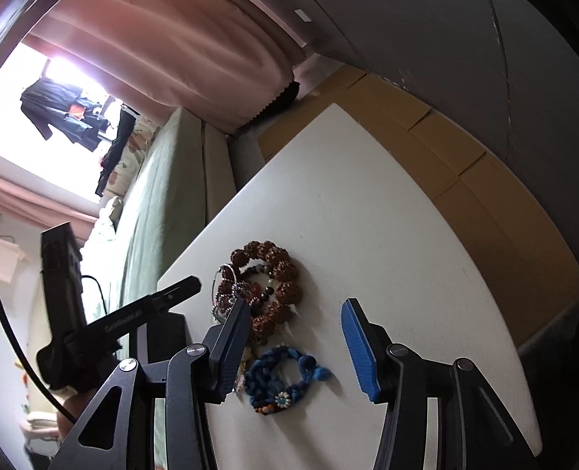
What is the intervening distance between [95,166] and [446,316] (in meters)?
2.492

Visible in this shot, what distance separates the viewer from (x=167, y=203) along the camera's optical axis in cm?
61.5

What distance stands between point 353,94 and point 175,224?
0.872m

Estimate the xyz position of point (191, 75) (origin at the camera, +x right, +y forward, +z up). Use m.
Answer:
(-0.531, 0.995, 0.871)

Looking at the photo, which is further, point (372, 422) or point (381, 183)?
point (381, 183)

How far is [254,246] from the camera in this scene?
8.72 inches

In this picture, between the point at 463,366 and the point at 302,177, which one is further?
the point at 302,177

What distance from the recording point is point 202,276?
0.299m

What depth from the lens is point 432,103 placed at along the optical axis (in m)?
0.590

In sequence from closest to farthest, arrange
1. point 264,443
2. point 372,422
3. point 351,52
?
point 372,422 < point 264,443 < point 351,52

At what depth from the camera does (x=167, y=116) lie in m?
1.264

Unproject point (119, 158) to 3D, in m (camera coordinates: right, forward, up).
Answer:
(-1.318, 1.425, 0.603)

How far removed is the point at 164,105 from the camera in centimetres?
119.1

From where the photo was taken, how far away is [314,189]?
0.214 metres

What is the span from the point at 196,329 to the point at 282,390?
15.9cm

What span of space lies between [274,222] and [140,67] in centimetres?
141.2

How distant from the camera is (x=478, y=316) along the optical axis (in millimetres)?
95
